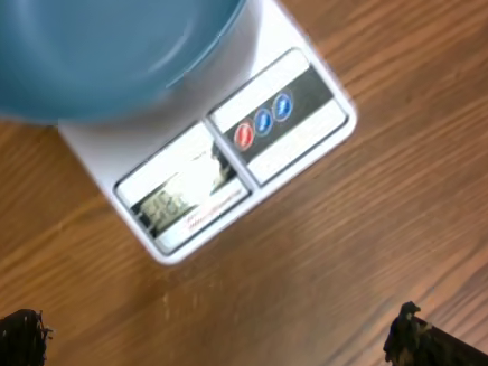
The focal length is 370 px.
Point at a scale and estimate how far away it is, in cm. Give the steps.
Pixel: (188, 162)
Opposite edges: (109, 201), (315, 52)
Span in pixels = sqrt((315 - 109)^2 + (201 - 52)^2) = 254 px
Actual span ≈ 15.4 cm
Distance = focal length * actual span / span in pixels = 370 * 15.4 / 254 = 22.4 cm
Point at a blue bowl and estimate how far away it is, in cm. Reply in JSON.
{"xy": [48, 61], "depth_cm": 20.8}
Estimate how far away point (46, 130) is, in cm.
25.2
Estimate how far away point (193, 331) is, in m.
0.24
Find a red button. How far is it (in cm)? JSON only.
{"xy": [245, 132], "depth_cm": 22.0}
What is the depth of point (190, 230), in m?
0.23
